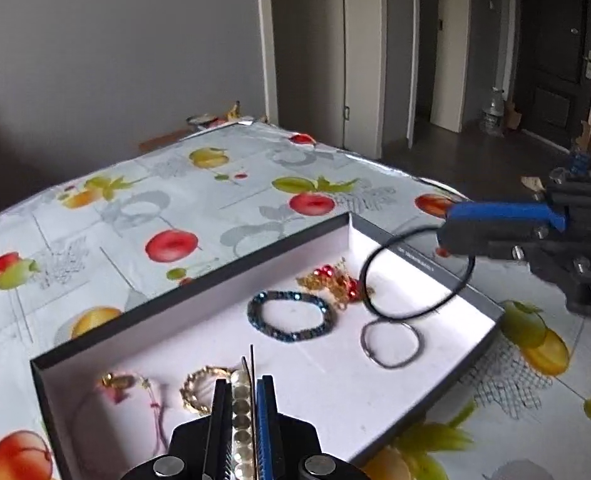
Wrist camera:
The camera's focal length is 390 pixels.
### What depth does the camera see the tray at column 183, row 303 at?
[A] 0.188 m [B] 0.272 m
B

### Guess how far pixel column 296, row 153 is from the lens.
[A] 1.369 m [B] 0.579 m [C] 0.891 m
B

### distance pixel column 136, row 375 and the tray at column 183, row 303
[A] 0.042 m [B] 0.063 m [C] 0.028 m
B

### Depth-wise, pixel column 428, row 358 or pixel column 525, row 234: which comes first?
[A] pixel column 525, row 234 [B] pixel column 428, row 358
A

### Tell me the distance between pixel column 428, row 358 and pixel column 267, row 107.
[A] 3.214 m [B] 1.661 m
B

